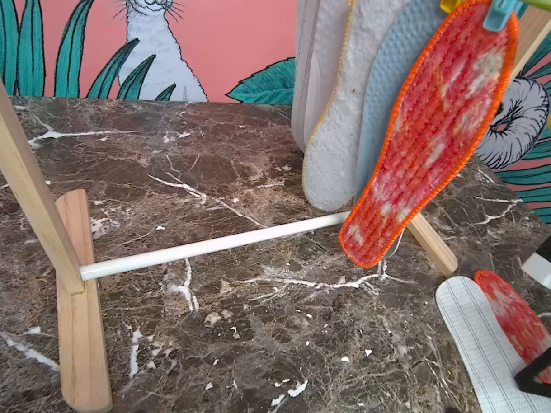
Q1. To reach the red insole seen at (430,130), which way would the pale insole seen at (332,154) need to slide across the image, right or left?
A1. Right.

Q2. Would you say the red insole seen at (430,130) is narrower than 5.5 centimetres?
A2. No.

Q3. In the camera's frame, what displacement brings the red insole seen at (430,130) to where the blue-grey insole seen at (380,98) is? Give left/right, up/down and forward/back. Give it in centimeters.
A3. Left by 3.2 centimetres, then up by 3.8 centimetres, then forward by 3.0 centimetres.

